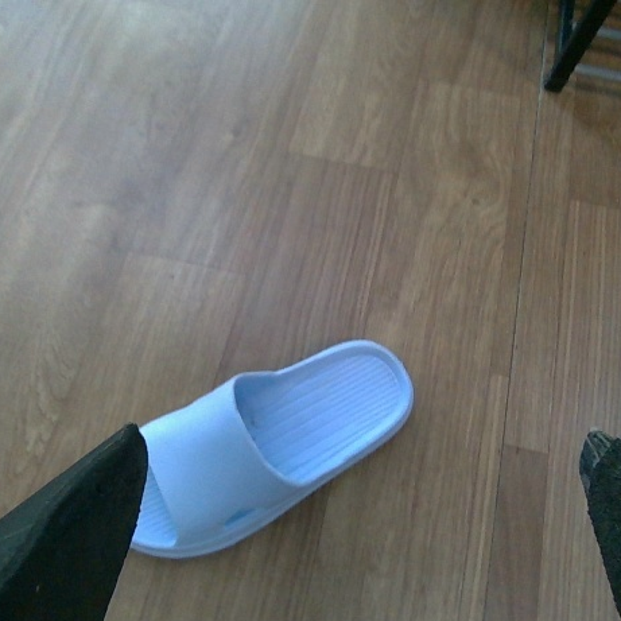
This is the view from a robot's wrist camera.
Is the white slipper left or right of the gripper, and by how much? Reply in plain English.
With respect to the gripper tips, the lateral displacement of the white slipper is 2.2 inches to the left.
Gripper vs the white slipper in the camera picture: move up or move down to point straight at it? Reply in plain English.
Seen from the hand camera, aiming at the white slipper calls for a shift down.
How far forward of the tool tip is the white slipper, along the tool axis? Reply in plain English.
The axial distance from the jaws to the white slipper is 7.3 inches.
